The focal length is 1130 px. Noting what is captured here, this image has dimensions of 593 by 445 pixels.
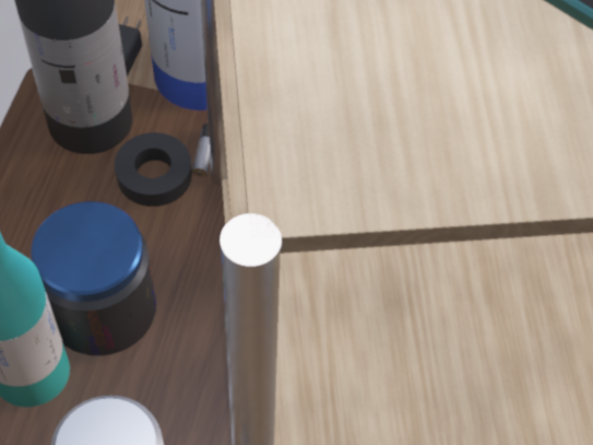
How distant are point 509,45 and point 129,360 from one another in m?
0.588

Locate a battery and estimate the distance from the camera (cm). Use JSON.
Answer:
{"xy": [202, 154], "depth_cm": 99.9}

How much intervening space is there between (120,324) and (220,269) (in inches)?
4.61

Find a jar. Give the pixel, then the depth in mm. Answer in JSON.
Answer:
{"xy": [95, 277], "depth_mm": 829}

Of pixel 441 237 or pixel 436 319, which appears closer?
pixel 441 237

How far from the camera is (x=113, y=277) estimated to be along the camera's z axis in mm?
829

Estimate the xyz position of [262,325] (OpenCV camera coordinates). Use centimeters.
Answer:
(-1.1, 3.4, 36.9)

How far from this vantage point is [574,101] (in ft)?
1.218

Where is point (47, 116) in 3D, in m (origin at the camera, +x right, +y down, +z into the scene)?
(-0.216, -0.092, 0.992)

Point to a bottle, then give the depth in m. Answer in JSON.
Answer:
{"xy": [3, 307], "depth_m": 0.759}

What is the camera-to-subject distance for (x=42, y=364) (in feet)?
2.745

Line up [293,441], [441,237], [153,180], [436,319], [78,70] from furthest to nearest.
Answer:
[153,180]
[78,70]
[436,319]
[293,441]
[441,237]

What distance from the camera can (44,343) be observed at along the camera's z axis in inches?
32.30

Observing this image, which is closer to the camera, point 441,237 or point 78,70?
point 441,237

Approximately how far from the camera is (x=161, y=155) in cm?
100.4

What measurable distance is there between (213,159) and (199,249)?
0.078 metres

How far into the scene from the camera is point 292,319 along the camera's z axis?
622 millimetres

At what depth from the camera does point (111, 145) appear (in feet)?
3.328

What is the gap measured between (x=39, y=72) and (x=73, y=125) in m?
0.061

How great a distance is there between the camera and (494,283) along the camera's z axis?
638 mm
